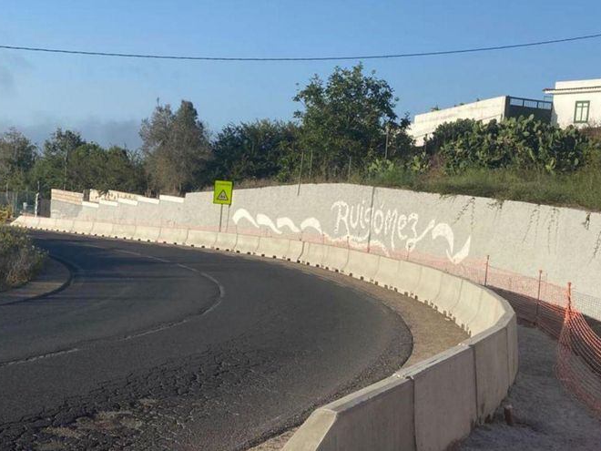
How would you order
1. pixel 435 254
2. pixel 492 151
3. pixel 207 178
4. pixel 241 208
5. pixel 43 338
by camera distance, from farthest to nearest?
pixel 207 178, pixel 241 208, pixel 492 151, pixel 435 254, pixel 43 338

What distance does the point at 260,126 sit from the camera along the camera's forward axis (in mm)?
62758

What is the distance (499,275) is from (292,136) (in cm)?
4098

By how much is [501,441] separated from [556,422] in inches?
55.7

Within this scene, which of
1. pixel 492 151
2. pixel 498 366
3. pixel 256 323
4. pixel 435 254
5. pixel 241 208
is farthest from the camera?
pixel 241 208

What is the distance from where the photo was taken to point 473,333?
13.0 metres

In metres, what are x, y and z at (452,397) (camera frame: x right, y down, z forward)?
(1.29, 1.46, 6.25)

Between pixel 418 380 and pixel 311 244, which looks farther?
pixel 311 244

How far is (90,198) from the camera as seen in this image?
6735 cm

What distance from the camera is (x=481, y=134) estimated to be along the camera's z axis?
3498cm

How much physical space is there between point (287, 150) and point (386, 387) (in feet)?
166

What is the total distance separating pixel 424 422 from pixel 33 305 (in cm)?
1091

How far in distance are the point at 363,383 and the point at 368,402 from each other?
169 inches

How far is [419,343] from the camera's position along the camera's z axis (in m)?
12.2

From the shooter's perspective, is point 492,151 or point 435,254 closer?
point 435,254

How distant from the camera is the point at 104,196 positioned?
2581 inches

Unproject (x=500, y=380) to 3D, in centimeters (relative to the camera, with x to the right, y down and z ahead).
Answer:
(216, 168, 798)

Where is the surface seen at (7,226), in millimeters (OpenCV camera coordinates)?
(-10281, 32, 25229)

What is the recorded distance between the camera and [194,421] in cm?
693

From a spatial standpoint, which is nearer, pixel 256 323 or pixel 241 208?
pixel 256 323

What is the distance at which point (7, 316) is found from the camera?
12.8 m

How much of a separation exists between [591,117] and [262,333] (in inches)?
1743

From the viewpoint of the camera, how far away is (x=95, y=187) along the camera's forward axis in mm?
68235
